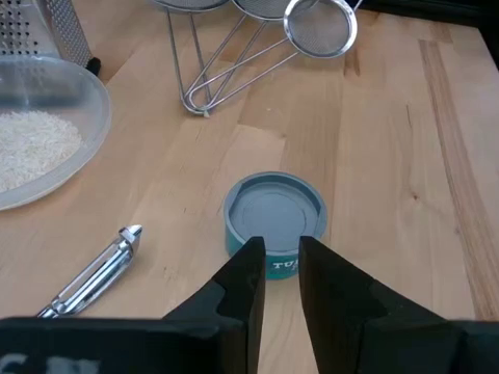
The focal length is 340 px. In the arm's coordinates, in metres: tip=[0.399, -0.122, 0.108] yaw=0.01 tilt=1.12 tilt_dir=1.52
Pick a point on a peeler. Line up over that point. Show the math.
Peeler: pixel (99, 279)
Where the gripper would land: (245, 356)
Offset right in the picture ~ -0.089 m
Offset up in the picture ~ 0.037 m
Picture right, in the arm's axes = (cos(yaw), sin(yaw)) = (cos(0.01), sin(0.01)) = (1.000, 0.010)
Picture up, in the arm's axes = (-sin(yaw), cos(yaw)) = (-0.010, 1.000)
Move = offset right * picture right + offset up * picture up = -0.089 * (1.000, 0.010) + 0.037 * (-0.010, 1.000) = (-0.089, 0.036) m
Goal = tip + move = (0.399, -0.122) + (-0.089, 0.036) = (0.310, -0.086) m
Distance to move = sqrt((-0.089)**2 + 0.036**2) = 0.096 m
Lined up already (within 0.02 m)? 0.096 >= 0.02, so no
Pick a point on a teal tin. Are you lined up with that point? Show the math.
Teal tin: pixel (276, 216)
Where the gripper would land: (245, 356)
Offset right in the picture ~ 0.016 m
Offset up in the picture ~ 0.076 m
Picture right, in the arm's axes = (cos(yaw), sin(yaw)) = (cos(0.01), sin(0.01)) = (1.000, 0.010)
Picture up, in the arm's axes = (-sin(yaw), cos(yaw)) = (-0.010, 1.000)
Move = offset right * picture right + offset up * picture up = 0.016 * (1.000, 0.010) + 0.076 * (-0.010, 1.000) = (0.015, 0.076) m
Goal = tip + move = (0.399, -0.122) + (0.015, 0.076) = (0.414, -0.046) m
Distance to move = sqrt(0.015**2 + 0.076**2) = 0.077 m
Lined up (within 0.02 m)? 0.077 >= 0.02, so no
